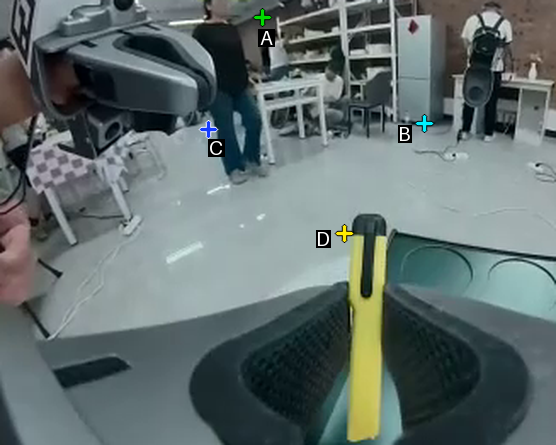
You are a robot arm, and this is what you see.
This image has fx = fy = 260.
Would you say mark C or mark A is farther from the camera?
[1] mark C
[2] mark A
2

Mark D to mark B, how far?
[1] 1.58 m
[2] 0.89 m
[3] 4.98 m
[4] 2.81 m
4

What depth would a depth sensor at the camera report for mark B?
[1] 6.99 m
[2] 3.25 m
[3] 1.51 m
2

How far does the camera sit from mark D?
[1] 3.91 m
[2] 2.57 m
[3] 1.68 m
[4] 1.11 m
3

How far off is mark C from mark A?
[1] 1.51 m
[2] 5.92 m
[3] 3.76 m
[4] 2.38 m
3

